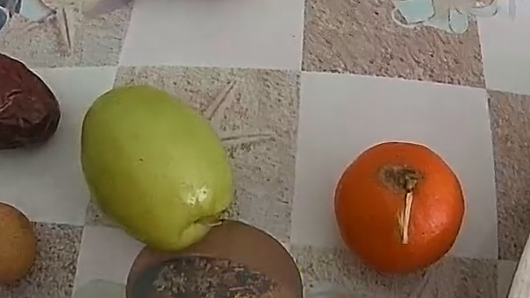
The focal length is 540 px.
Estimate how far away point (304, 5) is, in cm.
18.3
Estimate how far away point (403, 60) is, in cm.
17.1
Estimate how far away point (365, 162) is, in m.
0.14
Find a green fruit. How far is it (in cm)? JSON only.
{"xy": [154, 162], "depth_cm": 13.6}
